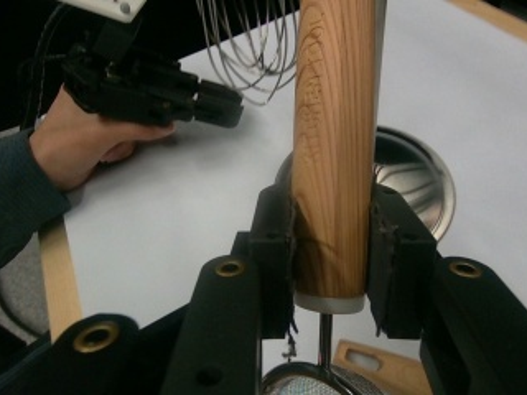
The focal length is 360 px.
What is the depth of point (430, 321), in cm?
7.4
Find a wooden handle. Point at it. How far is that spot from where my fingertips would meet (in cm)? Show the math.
Where the fingertips would meet: pixel (319, 218), depth ≈ 11.2 cm
Wooden handle: pixel (336, 65), depth ≈ 9.4 cm
Forward = object depth - fingertip depth = 9.4 - 11.2 = -1.8 cm
Right of the fingertips ≈ 0.3 cm
Down from the fingertips ≈ -4.1 cm
Distance = sqrt(forward^2 + right^2 + down^2) = sqrt((-1.8)^2 + 0.3^2 + (-4.1)^2) = 4.5 cm
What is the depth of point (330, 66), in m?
0.094
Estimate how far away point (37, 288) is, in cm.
109.6
